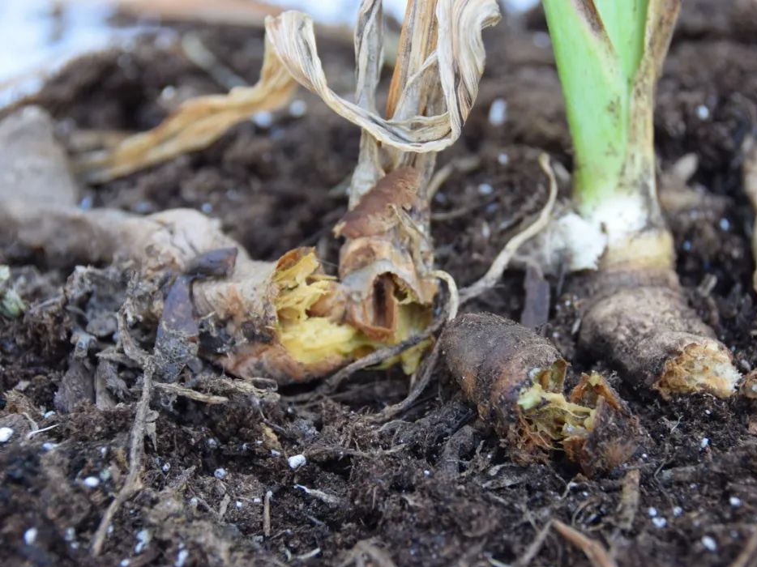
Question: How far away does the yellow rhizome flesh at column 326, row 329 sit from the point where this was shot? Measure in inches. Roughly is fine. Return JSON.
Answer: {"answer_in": 11}

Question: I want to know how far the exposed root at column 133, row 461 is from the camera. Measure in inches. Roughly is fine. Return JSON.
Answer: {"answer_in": 9}

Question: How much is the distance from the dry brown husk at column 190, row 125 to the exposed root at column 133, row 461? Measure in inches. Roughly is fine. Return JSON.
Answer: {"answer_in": 5}

